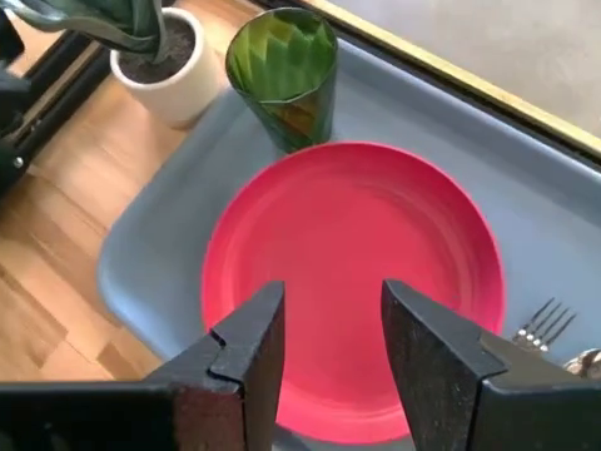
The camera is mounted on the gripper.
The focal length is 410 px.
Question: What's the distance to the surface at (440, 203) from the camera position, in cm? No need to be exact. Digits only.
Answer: 36

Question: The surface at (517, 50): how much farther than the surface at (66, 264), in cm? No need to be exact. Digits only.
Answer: 92

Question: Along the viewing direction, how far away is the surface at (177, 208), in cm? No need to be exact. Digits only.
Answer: 42

